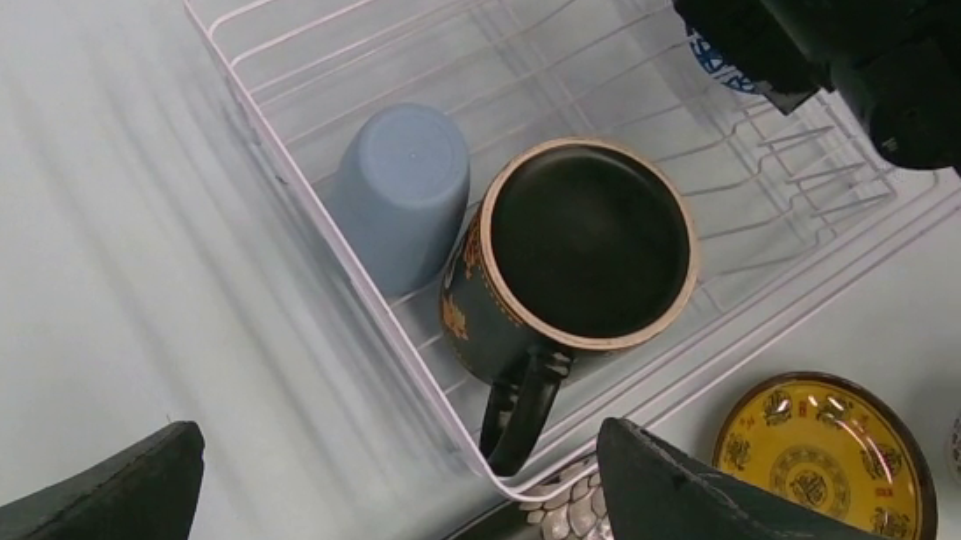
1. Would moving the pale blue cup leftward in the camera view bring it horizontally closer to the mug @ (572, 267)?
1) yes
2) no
2) no
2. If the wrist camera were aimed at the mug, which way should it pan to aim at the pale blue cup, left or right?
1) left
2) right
1) left
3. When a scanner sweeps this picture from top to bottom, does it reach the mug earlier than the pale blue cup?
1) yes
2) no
2) no
